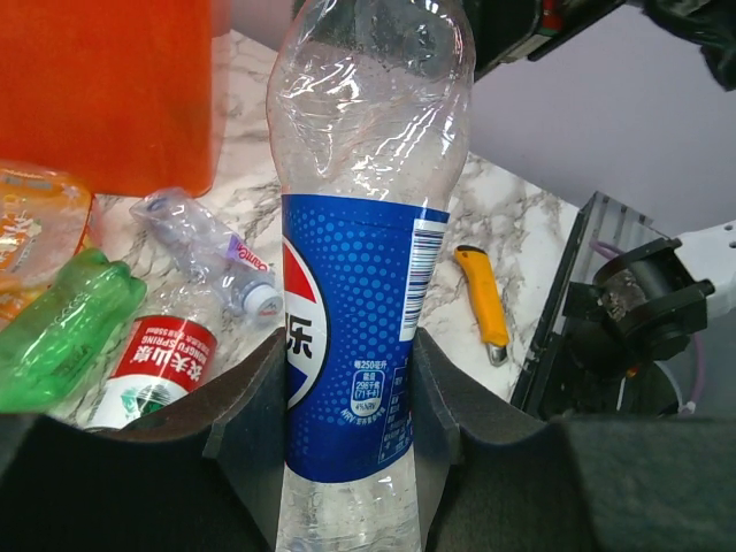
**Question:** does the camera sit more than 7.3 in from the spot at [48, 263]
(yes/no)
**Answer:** yes

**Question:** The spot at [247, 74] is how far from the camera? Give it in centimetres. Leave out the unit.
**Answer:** 68.0

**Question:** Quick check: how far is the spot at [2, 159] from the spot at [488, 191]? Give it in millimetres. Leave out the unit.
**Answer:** 558

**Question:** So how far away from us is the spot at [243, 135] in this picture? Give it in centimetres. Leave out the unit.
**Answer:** 58.6

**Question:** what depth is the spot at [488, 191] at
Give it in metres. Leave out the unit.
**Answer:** 0.634

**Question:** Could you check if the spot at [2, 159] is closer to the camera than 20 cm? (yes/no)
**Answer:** no

